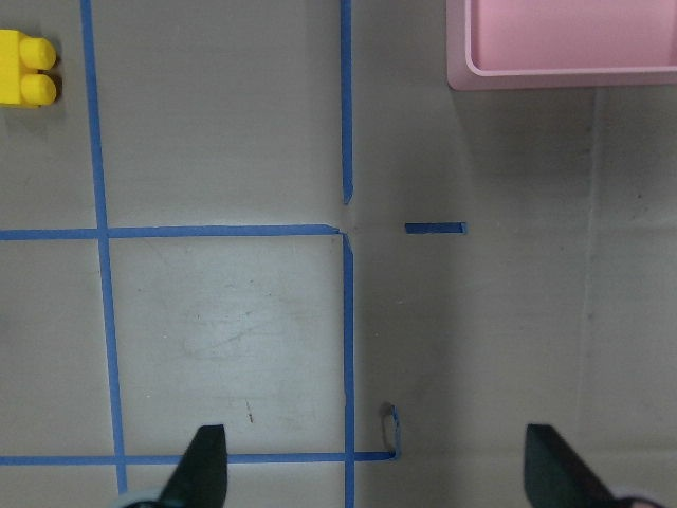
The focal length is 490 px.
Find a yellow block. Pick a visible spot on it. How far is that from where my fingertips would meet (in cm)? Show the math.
Where the fingertips would meet: at (379, 432), depth ~ 16.0 cm
Yellow block: at (26, 55), depth ~ 43.2 cm
Ahead = object depth - fingertip depth = 43.2 - 16.0 = 27.2 cm
Right of the fingertips ~ -29.1 cm
Down from the fingertips ~ -23.5 cm
Distance = sqrt(ahead**2 + right**2 + down**2) = sqrt(27.2**2 + (-29.1)**2 + (-23.5)**2) = 46.2 cm
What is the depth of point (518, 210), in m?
0.481
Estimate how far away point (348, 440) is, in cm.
51.2
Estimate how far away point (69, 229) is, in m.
0.480
